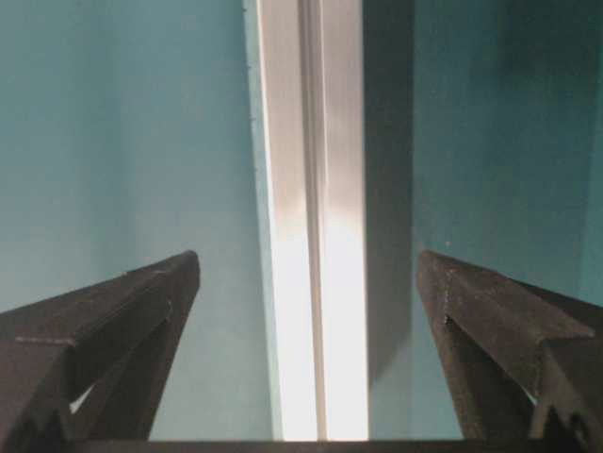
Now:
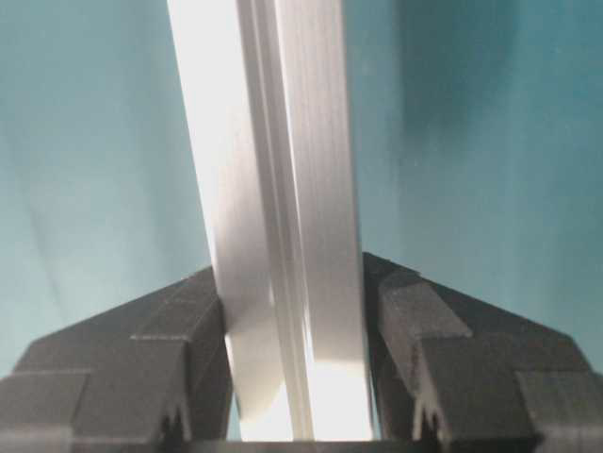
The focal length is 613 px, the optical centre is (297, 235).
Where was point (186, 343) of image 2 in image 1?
on the gripper
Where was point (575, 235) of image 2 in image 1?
out of view
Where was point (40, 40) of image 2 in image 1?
out of view
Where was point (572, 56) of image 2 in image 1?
out of view
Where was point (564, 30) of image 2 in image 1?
out of view
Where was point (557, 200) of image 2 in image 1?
out of view
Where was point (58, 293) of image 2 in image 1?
out of view
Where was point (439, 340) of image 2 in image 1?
on the gripper
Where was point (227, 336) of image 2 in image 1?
moved
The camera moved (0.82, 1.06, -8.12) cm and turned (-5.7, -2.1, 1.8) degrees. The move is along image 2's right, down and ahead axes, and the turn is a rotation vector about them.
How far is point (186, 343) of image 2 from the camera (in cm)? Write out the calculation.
Same point in image 1: it moves with the camera, so can't triangulate
Depth by eye ≈ 9.5 cm
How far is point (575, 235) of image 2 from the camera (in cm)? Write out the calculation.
Same point in image 1: out of view, so can't triangulate
Depth by eye ≈ 32.0 cm
